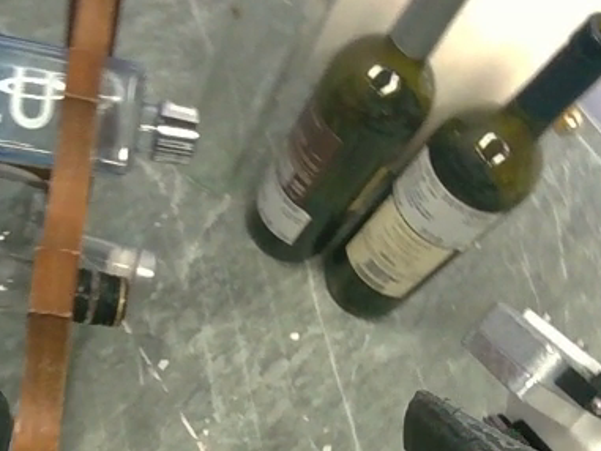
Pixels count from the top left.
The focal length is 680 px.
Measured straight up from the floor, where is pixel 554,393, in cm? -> 29.0
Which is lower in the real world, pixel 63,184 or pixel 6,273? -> pixel 6,273
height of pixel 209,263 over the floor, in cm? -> 0.0
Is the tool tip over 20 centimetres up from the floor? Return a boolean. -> True.
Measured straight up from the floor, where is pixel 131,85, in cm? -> 20.2
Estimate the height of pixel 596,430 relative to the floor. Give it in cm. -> 29.1
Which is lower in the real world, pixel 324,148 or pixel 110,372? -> pixel 110,372
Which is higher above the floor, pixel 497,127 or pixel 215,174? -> pixel 497,127
